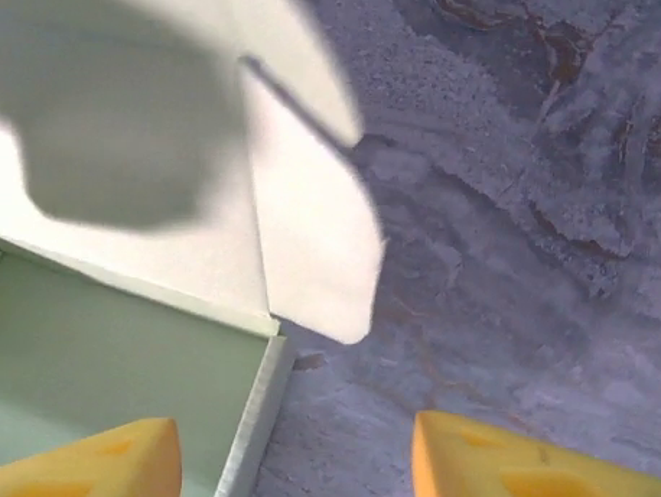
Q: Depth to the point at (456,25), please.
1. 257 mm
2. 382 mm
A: 1.
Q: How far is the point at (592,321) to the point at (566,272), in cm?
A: 2.0 cm.
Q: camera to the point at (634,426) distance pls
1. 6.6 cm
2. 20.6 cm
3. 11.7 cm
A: 2.
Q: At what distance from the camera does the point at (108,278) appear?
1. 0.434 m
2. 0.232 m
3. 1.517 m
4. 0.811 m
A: 2.
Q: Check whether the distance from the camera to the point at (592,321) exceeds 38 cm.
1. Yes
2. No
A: 2.
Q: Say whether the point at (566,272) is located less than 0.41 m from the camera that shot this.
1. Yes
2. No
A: 1.
